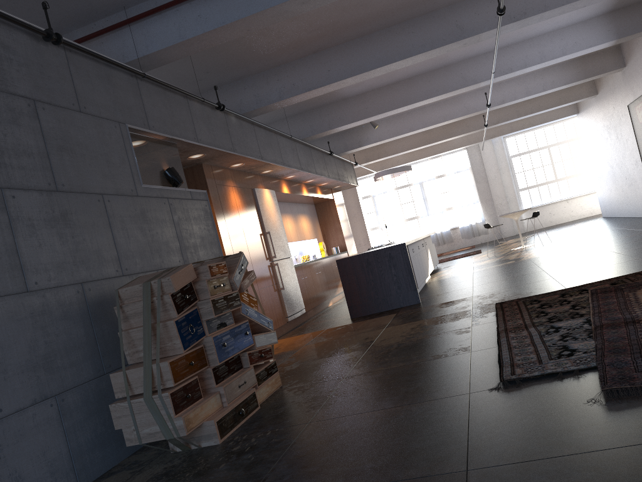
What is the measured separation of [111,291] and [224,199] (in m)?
3.75

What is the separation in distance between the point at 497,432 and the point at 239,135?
6.08 meters

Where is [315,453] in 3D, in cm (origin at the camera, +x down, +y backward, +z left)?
(114, -316, 17)

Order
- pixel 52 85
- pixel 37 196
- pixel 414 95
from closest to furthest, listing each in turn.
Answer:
pixel 37 196 < pixel 52 85 < pixel 414 95

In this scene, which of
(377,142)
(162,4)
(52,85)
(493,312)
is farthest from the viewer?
(377,142)

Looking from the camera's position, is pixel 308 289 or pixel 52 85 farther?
pixel 308 289

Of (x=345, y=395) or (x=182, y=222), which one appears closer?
(x=345, y=395)

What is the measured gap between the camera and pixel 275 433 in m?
3.73

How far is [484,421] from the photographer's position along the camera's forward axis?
117 inches

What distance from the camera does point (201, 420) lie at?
383cm

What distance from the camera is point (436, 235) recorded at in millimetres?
21882

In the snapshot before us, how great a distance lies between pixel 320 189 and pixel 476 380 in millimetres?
9978

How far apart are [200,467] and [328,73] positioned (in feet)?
20.0

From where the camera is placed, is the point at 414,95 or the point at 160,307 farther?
the point at 414,95

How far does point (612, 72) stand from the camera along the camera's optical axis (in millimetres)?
12638

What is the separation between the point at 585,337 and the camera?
13.3 feet

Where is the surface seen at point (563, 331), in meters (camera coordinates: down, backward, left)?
(0.62, -4.41, -1.74)

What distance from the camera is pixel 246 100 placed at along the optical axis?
839 cm

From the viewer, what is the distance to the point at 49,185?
4027 millimetres

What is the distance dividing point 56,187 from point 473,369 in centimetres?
333

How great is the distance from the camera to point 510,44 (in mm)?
10190

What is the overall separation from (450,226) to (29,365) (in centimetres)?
1958

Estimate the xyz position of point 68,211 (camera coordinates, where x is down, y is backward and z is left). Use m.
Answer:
(-0.31, -4.15, 2.06)
